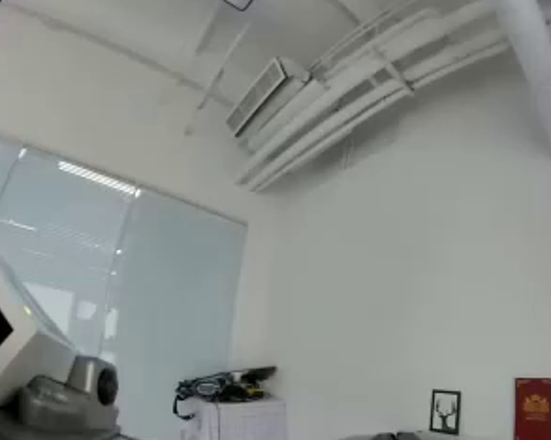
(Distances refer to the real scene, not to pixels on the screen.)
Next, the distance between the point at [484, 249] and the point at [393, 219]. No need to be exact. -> 0.7 m.
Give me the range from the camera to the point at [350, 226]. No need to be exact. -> 2.2 m.
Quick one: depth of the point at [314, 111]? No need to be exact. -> 2.3 m.
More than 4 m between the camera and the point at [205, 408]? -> No.
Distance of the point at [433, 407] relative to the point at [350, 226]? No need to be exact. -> 1.5 m.
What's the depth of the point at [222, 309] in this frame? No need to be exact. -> 2.9 m.
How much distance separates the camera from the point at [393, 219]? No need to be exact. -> 1.8 m.
